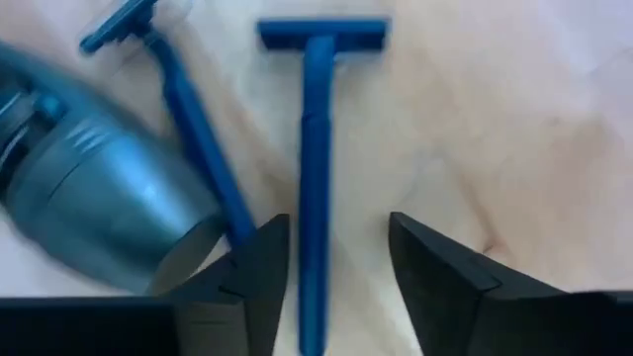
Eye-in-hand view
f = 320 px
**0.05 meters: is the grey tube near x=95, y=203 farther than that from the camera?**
yes

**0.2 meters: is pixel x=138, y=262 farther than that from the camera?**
no

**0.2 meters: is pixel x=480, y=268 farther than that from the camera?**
no

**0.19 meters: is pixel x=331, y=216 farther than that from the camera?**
no

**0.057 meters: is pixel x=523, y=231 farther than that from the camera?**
yes

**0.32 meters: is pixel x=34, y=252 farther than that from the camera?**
no

